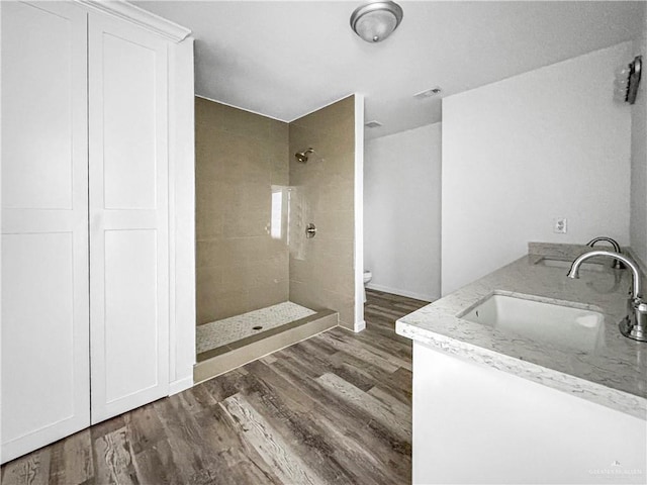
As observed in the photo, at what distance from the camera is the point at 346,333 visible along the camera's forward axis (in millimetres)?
2650

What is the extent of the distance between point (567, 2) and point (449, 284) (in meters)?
2.16

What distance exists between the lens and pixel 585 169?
2.03 m

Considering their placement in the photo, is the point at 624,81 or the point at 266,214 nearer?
the point at 624,81

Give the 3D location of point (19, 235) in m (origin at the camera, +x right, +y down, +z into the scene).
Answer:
(-1.41, -0.03, 1.27)

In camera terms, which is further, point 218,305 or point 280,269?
point 280,269

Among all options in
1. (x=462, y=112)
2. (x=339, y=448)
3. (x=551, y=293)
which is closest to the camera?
(x=551, y=293)

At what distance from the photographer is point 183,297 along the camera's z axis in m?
1.76

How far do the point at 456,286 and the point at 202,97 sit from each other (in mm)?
3154

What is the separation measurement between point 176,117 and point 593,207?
2954mm

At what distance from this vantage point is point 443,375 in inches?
27.7

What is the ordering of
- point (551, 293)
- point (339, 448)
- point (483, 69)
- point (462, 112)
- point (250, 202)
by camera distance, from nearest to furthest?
point (551, 293) → point (339, 448) → point (483, 69) → point (462, 112) → point (250, 202)

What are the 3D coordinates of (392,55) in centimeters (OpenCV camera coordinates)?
(51, -139, 203)

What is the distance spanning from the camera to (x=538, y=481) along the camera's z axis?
1.88 ft

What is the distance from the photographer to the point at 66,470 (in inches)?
47.3

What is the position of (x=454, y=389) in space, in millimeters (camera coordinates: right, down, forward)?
(328, 369, 687)

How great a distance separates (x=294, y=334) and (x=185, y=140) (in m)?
1.74

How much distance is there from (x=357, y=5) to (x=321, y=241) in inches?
78.9

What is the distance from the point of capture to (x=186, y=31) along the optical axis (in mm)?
1688

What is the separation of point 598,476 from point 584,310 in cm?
57

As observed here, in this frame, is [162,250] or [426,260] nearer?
[162,250]

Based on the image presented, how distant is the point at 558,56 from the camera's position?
6.62 ft

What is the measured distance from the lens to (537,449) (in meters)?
0.57
